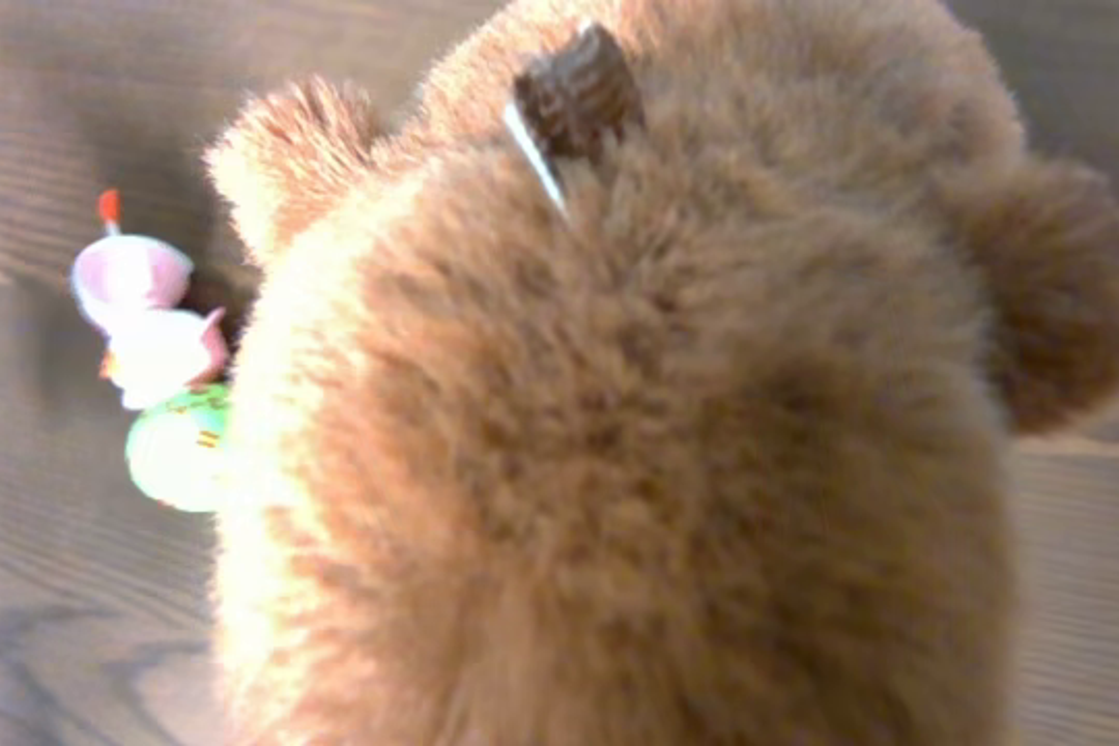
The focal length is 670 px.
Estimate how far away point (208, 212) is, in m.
0.404
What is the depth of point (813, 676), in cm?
6.2
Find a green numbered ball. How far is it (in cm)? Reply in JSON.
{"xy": [173, 448], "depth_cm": 32.8}
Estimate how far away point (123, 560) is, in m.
0.397
